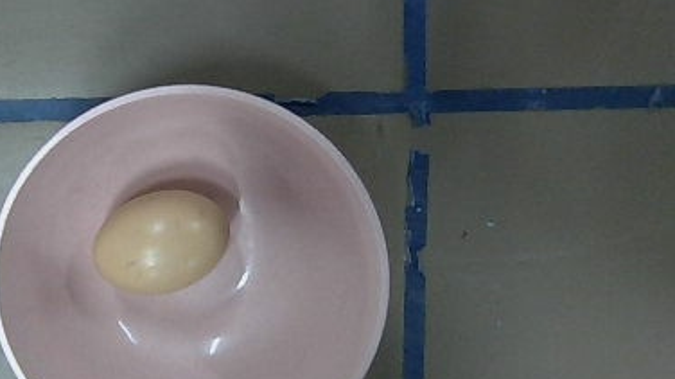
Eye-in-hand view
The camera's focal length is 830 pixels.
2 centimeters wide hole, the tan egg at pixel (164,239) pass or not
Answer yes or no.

no

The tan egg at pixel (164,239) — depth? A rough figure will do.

around 34 centimeters

